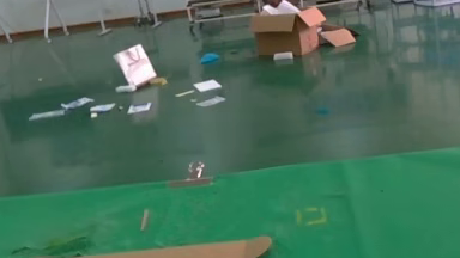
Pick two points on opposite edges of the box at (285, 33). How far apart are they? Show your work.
True span ≈ 57.7 cm
Edge pixels: (255, 37), (316, 30)
Span in pixels = √((316 - 255)² + (37 - 30)²) = 61 px
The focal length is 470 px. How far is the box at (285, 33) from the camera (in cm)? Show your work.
Distance from the camera = focal length · true span / span in pixels = 470 · 57.7 / 61 = 444.6 cm
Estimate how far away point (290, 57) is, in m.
4.44
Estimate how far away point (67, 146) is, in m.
3.10
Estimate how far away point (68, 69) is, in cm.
513.7
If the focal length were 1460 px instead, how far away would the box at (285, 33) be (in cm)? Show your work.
Distance from the camera = focal length · true span / span in pixels = 1460 · 57.7 / 61 = 1381.0 cm
